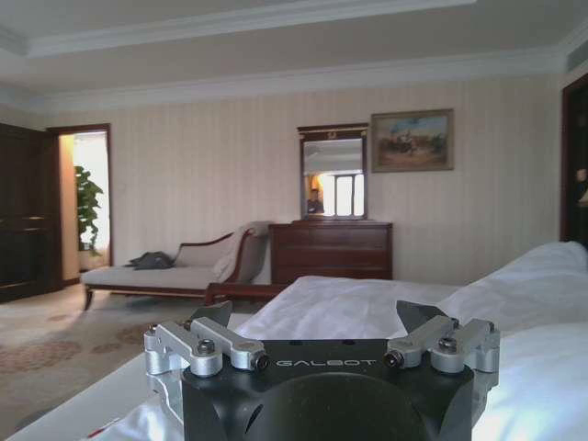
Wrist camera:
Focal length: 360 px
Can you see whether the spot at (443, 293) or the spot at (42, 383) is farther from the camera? the spot at (42, 383)
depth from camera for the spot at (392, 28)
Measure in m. about 2.90 m
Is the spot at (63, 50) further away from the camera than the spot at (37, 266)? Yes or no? no
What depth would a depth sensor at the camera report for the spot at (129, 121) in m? about 4.15 m
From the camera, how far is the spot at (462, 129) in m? about 3.44 m
